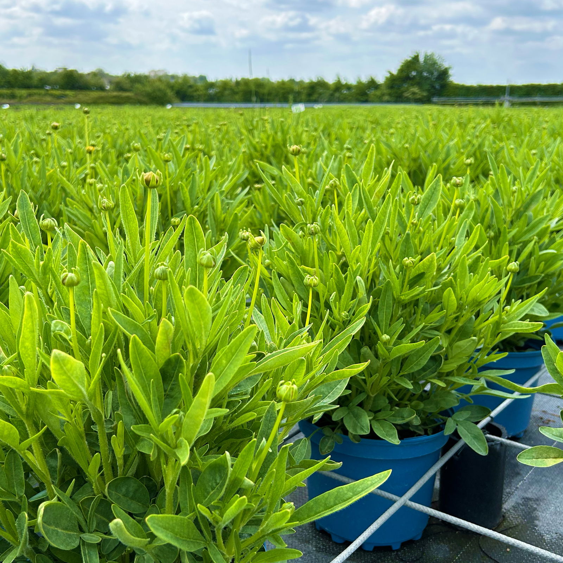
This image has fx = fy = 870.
(1) Grasp planning: width of the blue plastic pot at column 373, row 505? Reply in plain English.
Solution: My estimate is 7.0 in.
(2) How wide is the green leaf at column 337, row 498 from the gripper's point of view? Reply in plain English.
Solution: roughly 0.7 in
(3) Give an estimate of the overall length of the green leaf at column 337, row 498. Reply in plain English.
Solution: It's 3.7 in long.
(4) Which of the plant stem at column 147, row 242 and the blue plastic pot at column 373, row 505 is at the front, depth-wise? Reply in plain English.
Solution: That would be the plant stem.
(5) How wide should I open the fingers to get around the potted plant at column 398, row 326? Reply in plain English.
Solution: Approximately 11.8 in.
(6) The black plastic pot at column 475, row 481 less wide than 2 in? Answer yes or no.
Solution: No.
(7) Which of these two is the bigger thing: the potted plant at column 398, row 326, the black plastic pot at column 475, row 481? Reply in plain English.
Solution: The potted plant wins.
